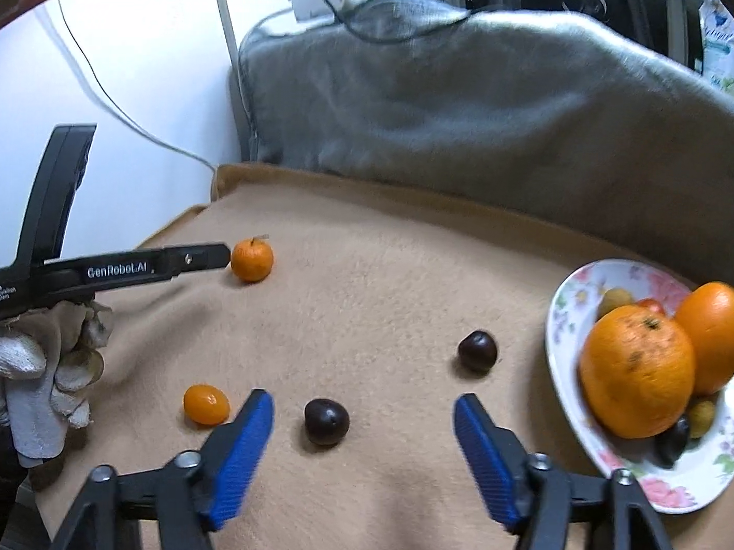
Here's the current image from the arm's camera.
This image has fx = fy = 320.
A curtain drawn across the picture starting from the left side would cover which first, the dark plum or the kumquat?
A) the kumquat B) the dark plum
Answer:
A
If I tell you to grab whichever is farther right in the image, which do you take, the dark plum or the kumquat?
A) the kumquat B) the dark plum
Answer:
B
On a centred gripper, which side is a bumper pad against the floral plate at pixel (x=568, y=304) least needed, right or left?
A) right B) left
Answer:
B
